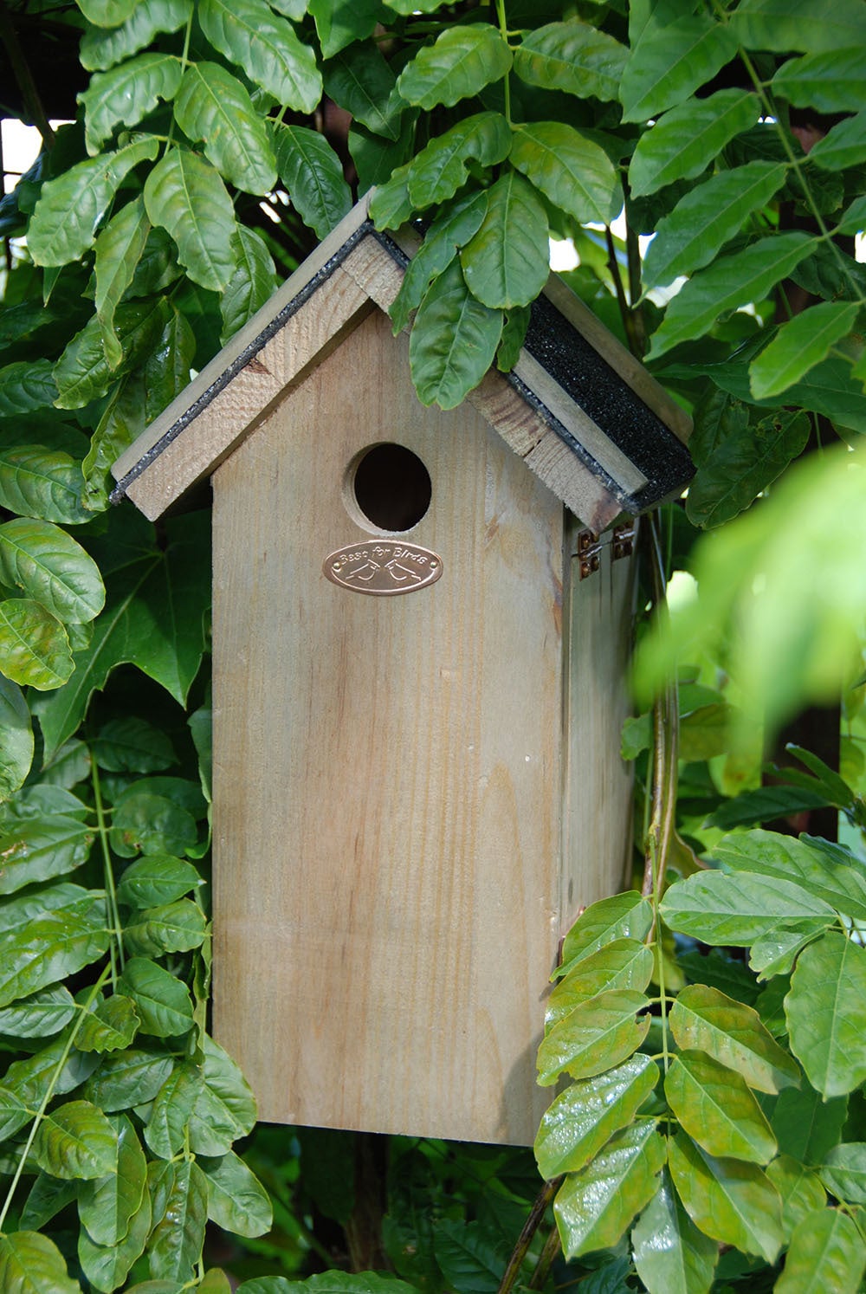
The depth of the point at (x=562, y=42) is 549 millimetres.
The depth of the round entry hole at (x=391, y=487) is 738 millimetres.
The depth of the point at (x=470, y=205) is 552 millimetres.
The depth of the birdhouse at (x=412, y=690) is 589 millimetres.
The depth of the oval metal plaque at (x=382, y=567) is 587 millimetres.
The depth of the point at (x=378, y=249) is 571 millimetres.
